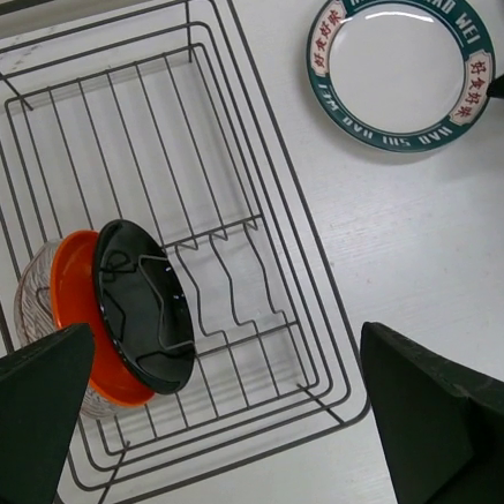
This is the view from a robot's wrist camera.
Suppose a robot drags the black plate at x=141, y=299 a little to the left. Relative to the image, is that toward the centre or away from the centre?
Away from the centre.
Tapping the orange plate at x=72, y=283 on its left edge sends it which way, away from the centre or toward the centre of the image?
Toward the centre.
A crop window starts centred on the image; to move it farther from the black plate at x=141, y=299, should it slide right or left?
Right.
